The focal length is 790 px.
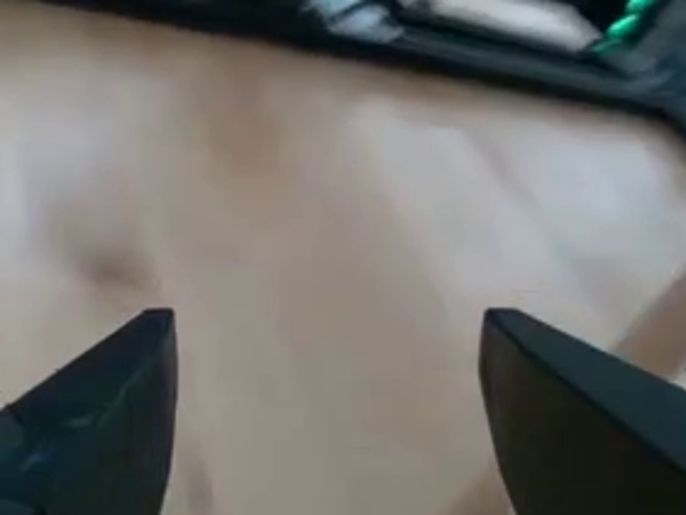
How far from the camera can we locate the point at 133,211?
1.070ft

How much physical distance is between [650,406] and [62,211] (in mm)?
271

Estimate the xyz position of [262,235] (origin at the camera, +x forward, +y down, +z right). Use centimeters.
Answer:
(35.3, -1.0, -3.7)

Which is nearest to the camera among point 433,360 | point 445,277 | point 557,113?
point 433,360

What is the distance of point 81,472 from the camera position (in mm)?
65

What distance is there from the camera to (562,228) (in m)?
0.47

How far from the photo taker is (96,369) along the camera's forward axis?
0.273ft

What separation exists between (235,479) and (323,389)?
5.7 centimetres

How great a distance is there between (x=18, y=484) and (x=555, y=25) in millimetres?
759

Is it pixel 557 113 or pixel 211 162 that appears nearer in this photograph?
pixel 211 162

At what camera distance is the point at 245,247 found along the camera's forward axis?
341mm

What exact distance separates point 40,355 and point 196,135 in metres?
0.17

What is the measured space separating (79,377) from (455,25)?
564mm

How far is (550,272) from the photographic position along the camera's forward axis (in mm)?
435

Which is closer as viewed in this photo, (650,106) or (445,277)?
(445,277)

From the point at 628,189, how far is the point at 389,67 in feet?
0.59

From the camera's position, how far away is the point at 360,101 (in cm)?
48.9

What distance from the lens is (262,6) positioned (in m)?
0.48

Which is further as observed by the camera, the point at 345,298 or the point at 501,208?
the point at 501,208

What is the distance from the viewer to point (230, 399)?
0.911 feet

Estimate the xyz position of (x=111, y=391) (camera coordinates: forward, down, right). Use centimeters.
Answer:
(7.7, 1.3, -2.3)

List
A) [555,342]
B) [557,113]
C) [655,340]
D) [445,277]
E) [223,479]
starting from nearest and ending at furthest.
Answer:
[555,342] → [655,340] → [223,479] → [445,277] → [557,113]

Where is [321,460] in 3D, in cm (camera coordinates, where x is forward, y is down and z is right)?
(27.6, 6.9, -0.8)
